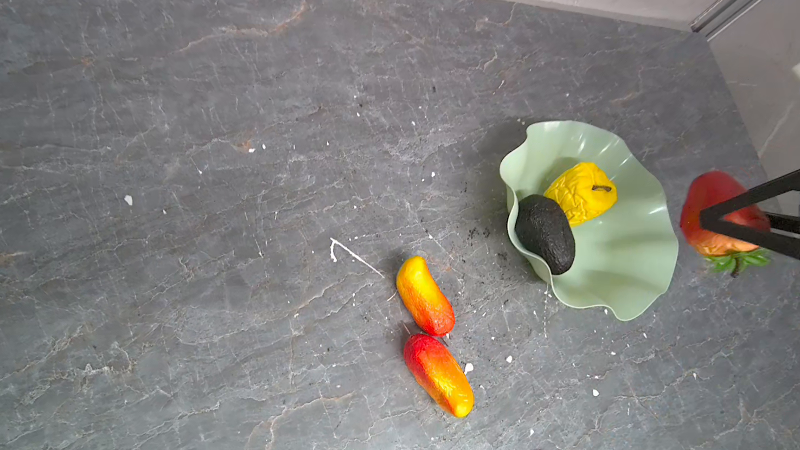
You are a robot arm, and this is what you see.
Query: If the strawberry at 727,253 were slid straight toward the knobbly yellow fruit at 583,190, would it move right or left across the image?
Result: left
Query: Scanning the picture left to right like English text, which would you reach first, the black oval fruit at 543,226 or the strawberry at 727,253?
Result: the black oval fruit
